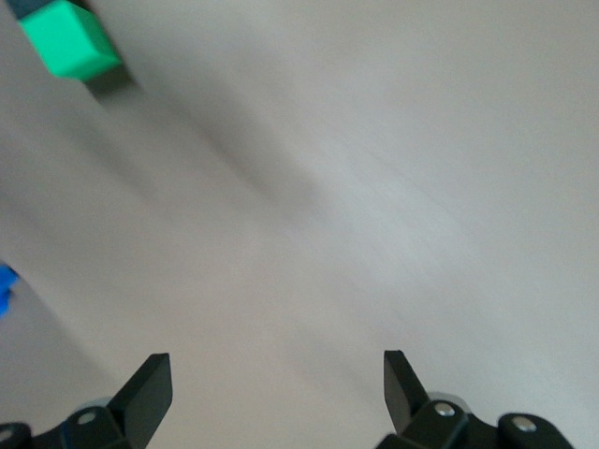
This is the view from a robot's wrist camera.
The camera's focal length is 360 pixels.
After going 7 cm forward, am I still short of the green cube? Answer yes or no.

yes

For alignment with the green cube, what lateral step should the arm take? [centimeters]

left by 14.1

vertical gripper-frame offset to the green cube? [centimeters]

up by 17.3

